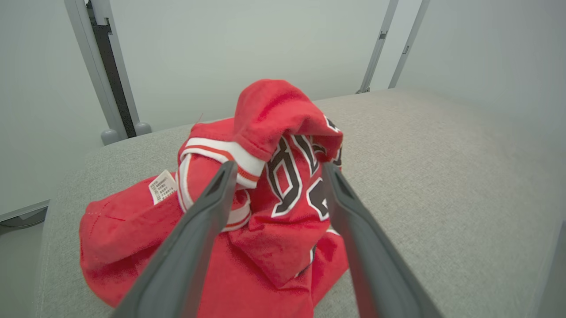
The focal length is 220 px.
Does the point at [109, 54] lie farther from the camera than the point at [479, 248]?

Yes

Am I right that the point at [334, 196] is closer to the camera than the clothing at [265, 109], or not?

Yes

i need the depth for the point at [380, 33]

0.972m

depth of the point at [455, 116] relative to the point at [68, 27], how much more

0.145m

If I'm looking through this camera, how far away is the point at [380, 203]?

0.270m

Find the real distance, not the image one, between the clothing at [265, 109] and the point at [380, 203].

0.216m

